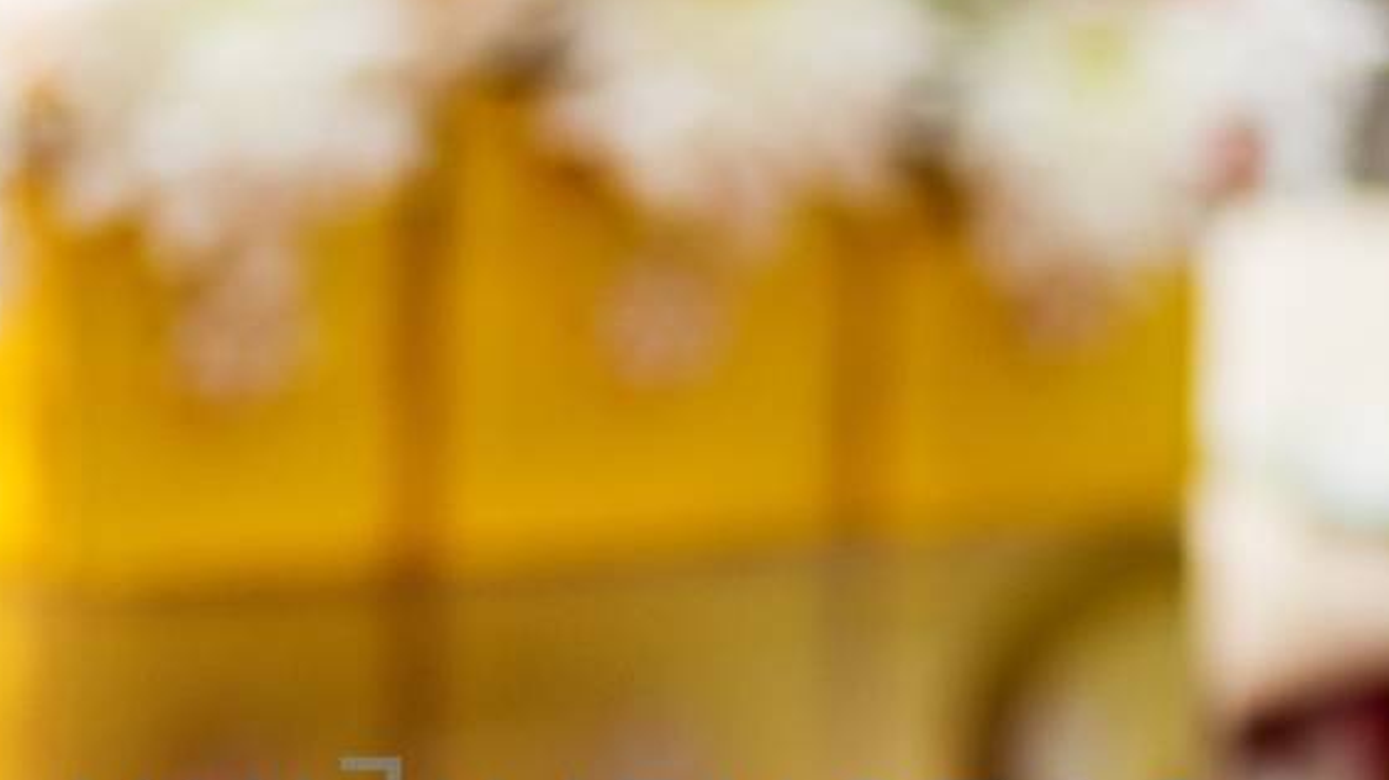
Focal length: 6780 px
Estimate depth: the white flower at [738, 62]. Give it in cm. Answer in JSON.
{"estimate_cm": 122.0}
I need to know: is the yellow container at [173, 418] over 80cm from the camera? Answer in JSON.
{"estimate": true}
How much distance separates the camera from pixel [590, 561] (cm)? Answer in JSON.
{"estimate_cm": 121.3}
What's the camera's distance to pixel [210, 208] (cm)? Answer in JSON.
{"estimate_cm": 119.2}
Check whether the distance from the camera to pixel [312, 198] exceeds 70cm. Answer in JSON.
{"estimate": true}
Work out how far the yellow container at [173, 418] is from the white flower at [738, 62]. Give it in cm. Answer in JSON.
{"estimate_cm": 12.4}
Depth reading at pixel [57, 339] (cm)? Answer in JSON.
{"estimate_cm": 118.1}
